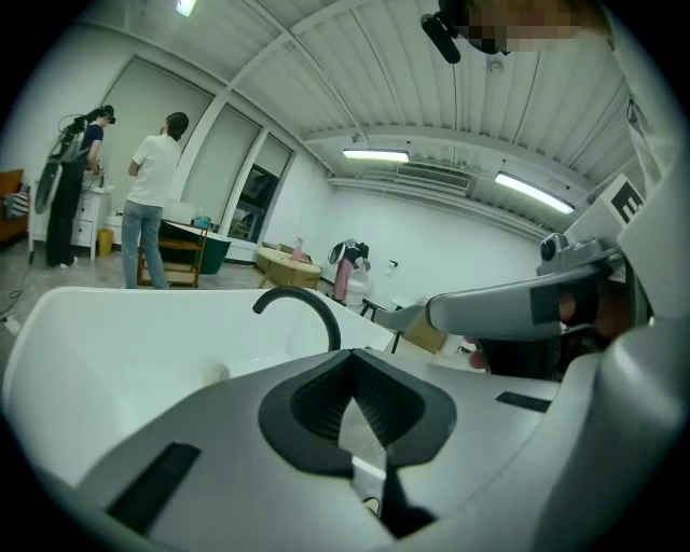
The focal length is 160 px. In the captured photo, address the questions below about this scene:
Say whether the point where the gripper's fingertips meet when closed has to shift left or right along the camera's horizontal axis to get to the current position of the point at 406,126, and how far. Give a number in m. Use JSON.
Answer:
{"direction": "right", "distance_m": 0.782}

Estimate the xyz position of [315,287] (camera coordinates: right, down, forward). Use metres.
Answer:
(-0.633, 0.260, 3.141)

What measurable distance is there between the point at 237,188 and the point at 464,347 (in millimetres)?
4986

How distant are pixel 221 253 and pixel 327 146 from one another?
9.237ft

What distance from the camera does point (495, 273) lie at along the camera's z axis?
2.394m

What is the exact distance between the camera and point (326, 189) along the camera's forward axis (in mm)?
3848

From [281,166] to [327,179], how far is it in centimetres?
121.2

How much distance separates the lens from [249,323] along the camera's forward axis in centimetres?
81.3

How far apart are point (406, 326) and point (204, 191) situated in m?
3.231

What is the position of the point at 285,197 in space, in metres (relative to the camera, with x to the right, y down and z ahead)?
(-1.283, -1.569, 3.044)

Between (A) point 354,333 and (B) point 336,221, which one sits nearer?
(A) point 354,333

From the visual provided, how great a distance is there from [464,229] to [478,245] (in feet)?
1.335

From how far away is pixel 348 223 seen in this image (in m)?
3.769

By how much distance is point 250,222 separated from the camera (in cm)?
284.5

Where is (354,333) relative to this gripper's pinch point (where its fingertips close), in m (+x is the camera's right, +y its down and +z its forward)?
(0.034, 0.336, 0.913)

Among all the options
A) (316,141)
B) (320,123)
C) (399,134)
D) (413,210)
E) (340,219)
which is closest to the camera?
(399,134)

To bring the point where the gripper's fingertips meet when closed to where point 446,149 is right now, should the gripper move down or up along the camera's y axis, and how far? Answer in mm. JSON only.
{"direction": "up", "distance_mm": 1854}

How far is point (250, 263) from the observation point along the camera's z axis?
9.808 ft

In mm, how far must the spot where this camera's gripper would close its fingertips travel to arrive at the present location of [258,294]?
915

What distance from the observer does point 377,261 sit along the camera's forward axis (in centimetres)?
341.2

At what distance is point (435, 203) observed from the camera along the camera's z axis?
2871 millimetres

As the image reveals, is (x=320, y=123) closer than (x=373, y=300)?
Yes

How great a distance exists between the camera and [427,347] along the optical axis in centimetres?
217.8

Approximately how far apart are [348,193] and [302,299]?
409.1 centimetres

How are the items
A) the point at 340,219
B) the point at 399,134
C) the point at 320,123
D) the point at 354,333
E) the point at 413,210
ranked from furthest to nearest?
the point at 340,219 > the point at 413,210 > the point at 320,123 > the point at 399,134 > the point at 354,333

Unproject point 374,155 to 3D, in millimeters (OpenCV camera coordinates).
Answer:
(422, -1861, 2210)
